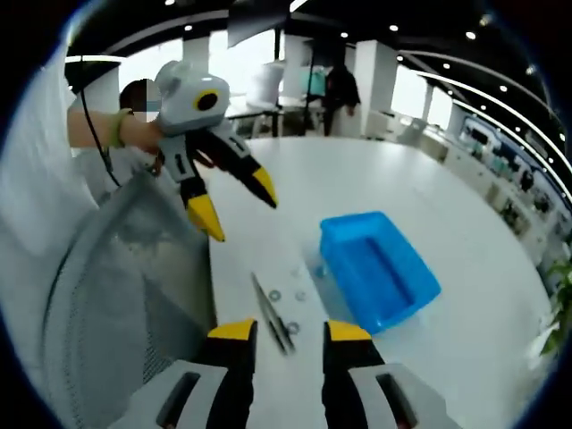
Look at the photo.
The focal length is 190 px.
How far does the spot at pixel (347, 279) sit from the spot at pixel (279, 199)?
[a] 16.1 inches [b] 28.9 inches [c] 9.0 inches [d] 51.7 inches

c

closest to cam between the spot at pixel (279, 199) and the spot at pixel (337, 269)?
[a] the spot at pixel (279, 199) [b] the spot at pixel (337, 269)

b

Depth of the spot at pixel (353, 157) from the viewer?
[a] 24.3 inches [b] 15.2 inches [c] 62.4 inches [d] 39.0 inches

a

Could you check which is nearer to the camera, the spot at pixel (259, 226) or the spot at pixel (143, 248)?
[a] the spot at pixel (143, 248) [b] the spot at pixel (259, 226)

a

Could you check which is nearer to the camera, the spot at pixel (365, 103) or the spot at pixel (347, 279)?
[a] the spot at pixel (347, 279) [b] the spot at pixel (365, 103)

a

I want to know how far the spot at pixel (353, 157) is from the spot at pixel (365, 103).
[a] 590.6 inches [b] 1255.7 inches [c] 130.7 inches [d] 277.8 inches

c

